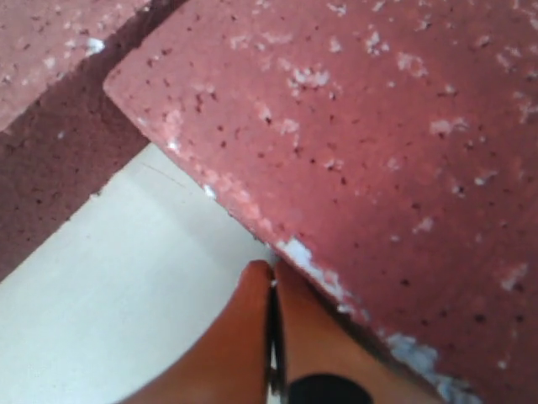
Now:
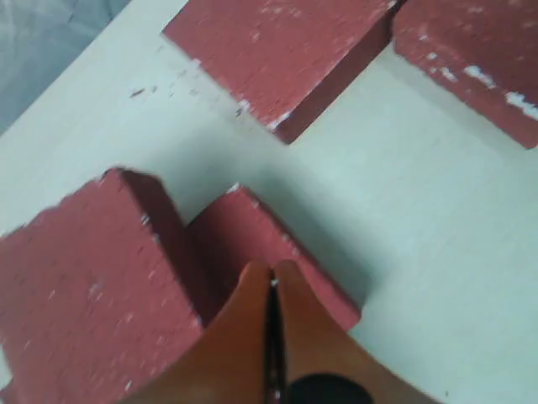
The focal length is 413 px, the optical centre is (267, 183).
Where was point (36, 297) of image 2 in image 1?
out of view
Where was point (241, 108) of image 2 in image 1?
out of view
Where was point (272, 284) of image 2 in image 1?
on the gripper
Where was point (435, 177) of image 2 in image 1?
out of view
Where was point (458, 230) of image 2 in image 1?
out of view
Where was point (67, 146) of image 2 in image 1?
out of view
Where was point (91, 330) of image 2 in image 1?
out of view
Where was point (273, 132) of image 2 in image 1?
out of view
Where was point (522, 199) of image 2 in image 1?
out of view
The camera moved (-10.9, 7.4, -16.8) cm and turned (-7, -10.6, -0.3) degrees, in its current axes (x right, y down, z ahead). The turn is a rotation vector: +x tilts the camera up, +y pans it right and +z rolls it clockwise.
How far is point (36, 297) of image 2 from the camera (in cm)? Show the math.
In image 1: out of view, so can't triangulate
Depth by eye ≈ 24.8 cm
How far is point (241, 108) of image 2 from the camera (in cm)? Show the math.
In image 1: out of view, so can't triangulate
Depth by eye ≈ 33.4 cm
